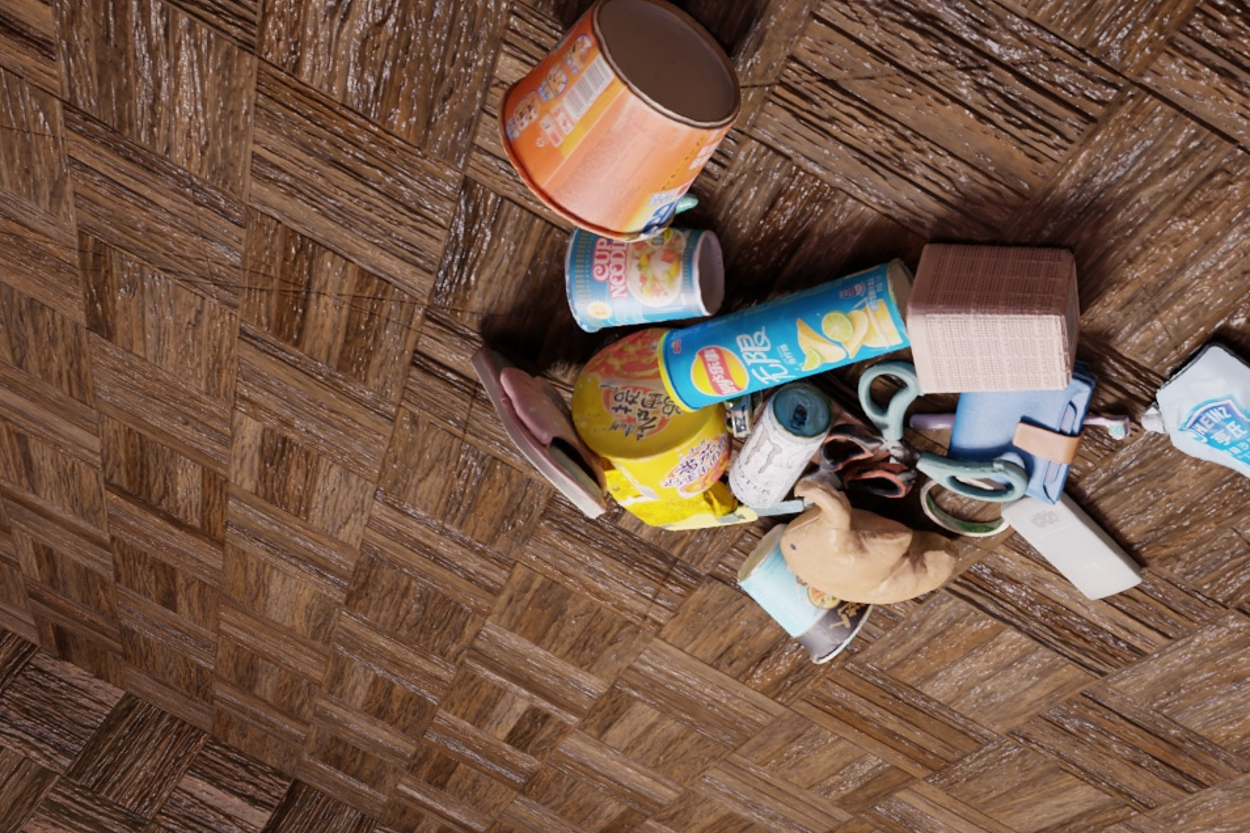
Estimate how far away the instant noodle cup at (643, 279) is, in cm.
99.4
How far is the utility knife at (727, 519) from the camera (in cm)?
127.0
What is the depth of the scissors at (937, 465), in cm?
99.8
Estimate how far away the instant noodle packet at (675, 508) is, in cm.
124.7
